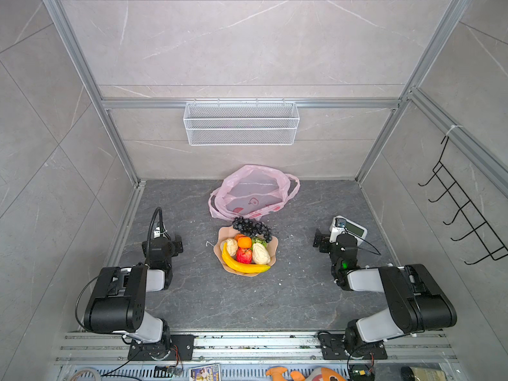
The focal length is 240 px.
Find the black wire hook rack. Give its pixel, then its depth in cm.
(479, 224), 63.8 cm
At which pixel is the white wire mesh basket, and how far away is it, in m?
(208, 126), 0.901 m
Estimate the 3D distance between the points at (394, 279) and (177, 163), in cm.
100.4
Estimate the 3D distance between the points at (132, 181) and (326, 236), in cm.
98.6
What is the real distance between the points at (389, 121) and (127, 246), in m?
1.22
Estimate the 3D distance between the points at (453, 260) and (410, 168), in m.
0.37
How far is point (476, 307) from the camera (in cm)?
67.1
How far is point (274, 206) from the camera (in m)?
1.02
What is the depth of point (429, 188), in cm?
84.8
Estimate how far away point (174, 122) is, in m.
1.01
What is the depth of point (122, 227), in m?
1.10
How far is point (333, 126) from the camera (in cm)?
103.9
